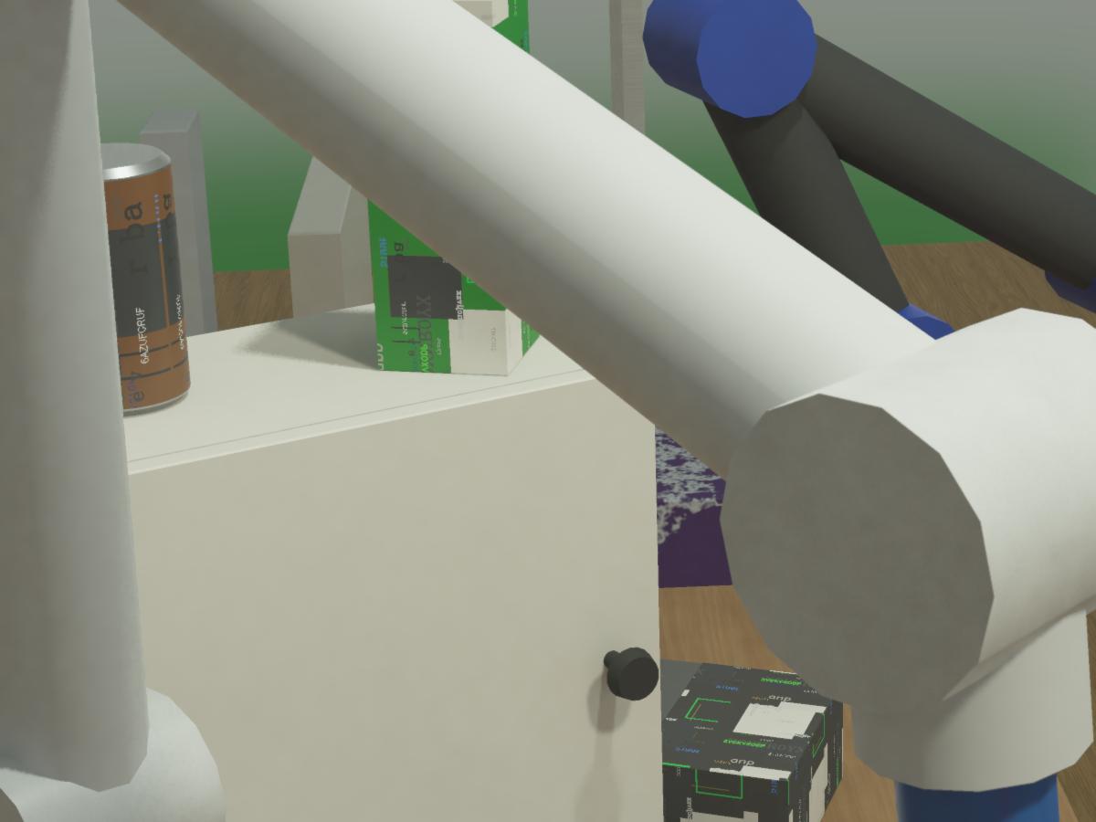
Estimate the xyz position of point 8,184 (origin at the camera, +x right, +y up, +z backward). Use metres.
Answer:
(-0.207, 0.087, -0.908)

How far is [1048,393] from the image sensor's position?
24.53 inches

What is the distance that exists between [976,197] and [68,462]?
30.86 inches

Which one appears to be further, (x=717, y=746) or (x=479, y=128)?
(x=717, y=746)

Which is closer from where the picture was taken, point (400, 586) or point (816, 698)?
point (400, 586)

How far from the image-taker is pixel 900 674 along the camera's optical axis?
0.614 m

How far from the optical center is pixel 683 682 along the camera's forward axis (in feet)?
5.104

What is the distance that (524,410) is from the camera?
1162 mm

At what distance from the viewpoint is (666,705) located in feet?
5.002

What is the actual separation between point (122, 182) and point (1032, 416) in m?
0.599

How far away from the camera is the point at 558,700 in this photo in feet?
4.002

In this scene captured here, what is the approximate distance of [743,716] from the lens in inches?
53.55

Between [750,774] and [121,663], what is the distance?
1.399 ft

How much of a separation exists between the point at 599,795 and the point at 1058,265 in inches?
22.26

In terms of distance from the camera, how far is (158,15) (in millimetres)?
794

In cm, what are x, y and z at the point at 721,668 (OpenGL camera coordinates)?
(10.5, -15.4, -142.2)

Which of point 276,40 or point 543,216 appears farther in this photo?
point 276,40
